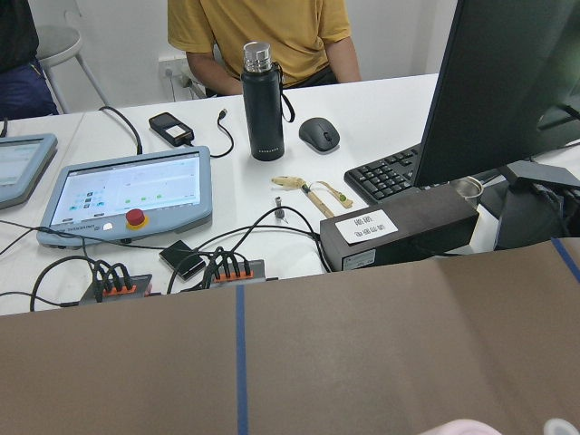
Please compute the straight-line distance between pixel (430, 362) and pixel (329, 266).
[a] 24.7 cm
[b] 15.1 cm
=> [a]
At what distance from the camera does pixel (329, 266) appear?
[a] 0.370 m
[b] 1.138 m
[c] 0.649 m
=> [c]
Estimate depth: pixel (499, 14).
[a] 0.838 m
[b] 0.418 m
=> [b]
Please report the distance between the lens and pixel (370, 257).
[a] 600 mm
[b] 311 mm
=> [a]
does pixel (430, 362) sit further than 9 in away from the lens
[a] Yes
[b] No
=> [a]
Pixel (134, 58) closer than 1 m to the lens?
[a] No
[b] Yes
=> [a]
